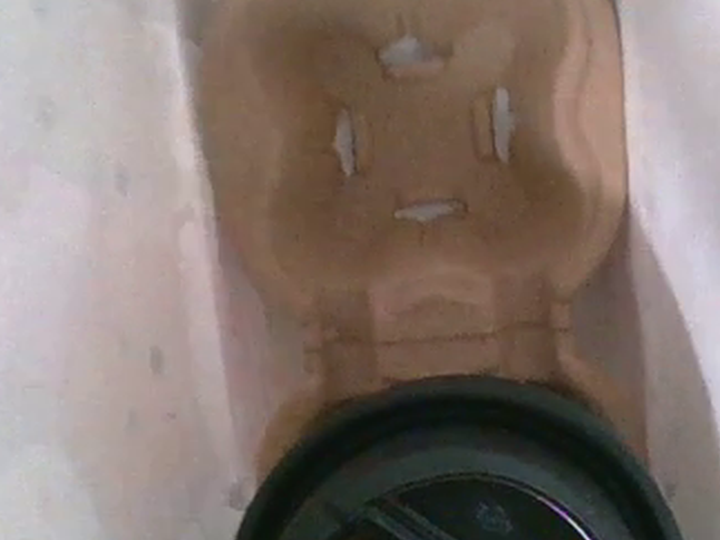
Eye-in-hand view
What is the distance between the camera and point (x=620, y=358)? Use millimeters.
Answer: 220
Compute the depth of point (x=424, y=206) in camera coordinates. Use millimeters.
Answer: 228
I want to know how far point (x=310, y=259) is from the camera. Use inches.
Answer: 8.8
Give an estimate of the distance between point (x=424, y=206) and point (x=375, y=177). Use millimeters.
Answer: 15
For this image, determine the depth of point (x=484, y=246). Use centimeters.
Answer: 22.6
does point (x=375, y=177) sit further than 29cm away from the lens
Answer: no
